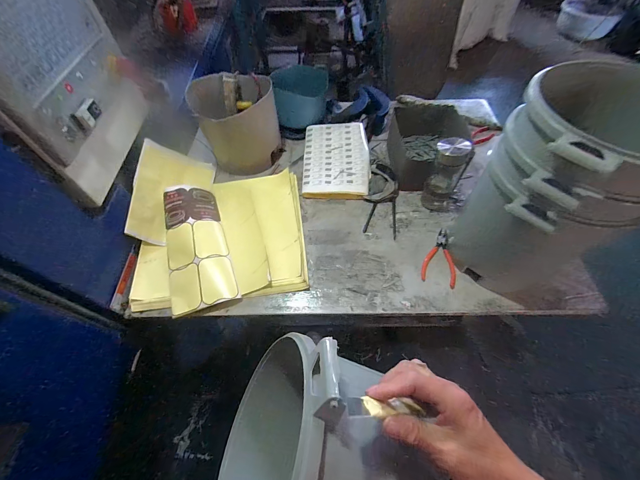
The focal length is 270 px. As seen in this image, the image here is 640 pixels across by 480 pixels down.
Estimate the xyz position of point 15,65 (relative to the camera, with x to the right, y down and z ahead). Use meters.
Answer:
(-0.447, -0.256, 0.402)

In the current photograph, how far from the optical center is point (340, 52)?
6.101 ft

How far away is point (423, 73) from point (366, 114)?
3.497 ft

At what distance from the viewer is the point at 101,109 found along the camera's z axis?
0.536m

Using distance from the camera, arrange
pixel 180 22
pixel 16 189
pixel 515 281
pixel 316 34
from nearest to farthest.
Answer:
pixel 16 189 → pixel 515 281 → pixel 180 22 → pixel 316 34

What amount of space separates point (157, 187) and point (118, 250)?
18.7cm

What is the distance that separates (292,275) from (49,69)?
55.0cm

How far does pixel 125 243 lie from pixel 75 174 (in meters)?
0.184

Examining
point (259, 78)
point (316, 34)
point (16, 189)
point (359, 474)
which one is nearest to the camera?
point (359, 474)

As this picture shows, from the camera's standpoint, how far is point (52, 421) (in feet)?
1.479

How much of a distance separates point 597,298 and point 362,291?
19.63 inches

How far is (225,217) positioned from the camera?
72.3 cm

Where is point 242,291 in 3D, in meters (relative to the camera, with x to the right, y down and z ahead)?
(-0.173, 0.114, 0.609)

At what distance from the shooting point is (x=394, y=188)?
0.743 meters

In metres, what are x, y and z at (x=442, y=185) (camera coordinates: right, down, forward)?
(0.310, -0.137, 0.692)

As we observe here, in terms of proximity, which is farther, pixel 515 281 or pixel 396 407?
pixel 515 281

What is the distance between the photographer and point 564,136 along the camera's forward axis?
323mm

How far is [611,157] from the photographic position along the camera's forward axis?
0.297 m

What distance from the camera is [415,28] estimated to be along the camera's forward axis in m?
1.532

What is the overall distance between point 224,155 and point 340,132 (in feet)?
1.190

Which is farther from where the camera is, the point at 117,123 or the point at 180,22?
the point at 180,22

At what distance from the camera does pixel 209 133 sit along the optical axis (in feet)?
2.354

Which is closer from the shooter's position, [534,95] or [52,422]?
[534,95]
